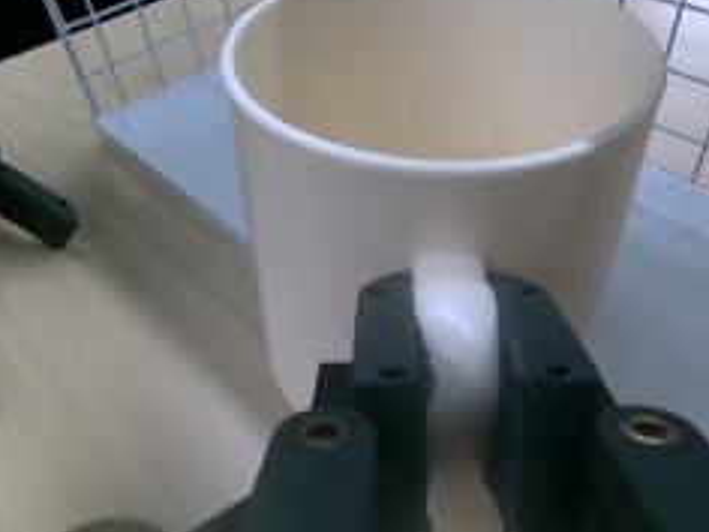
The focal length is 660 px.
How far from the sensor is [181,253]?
0.296 meters

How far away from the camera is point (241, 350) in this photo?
9.93 inches

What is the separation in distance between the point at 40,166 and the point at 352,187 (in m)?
0.308

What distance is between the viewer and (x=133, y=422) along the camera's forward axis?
234 mm

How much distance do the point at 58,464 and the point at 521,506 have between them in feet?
0.635

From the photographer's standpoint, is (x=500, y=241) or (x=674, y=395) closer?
(x=500, y=241)

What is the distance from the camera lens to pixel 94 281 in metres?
0.289

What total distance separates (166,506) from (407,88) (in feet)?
0.497

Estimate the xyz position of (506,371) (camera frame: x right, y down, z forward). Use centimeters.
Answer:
(1.9, 1.3, 8.2)

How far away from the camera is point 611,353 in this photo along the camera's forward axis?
0.711ft

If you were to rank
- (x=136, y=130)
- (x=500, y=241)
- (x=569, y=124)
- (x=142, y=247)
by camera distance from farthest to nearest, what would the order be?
(x=136, y=130), (x=142, y=247), (x=569, y=124), (x=500, y=241)

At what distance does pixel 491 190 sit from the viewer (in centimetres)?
9.7

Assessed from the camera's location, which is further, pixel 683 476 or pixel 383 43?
pixel 383 43

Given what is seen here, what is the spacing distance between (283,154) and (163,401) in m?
0.158

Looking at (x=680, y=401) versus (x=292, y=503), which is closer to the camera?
(x=292, y=503)

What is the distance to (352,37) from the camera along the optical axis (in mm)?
187

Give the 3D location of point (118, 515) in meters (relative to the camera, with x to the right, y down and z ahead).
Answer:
(-0.075, 0.080, 0.209)

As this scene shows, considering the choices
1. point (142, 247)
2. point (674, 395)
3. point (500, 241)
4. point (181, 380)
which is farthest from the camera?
point (142, 247)

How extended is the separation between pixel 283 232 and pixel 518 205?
0.050 m

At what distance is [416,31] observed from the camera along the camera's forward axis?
0.190 meters

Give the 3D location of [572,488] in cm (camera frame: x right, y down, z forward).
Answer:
(2.6, 2.7, 7.6)

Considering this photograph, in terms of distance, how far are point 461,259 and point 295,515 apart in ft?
0.188

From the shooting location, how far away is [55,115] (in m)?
0.393
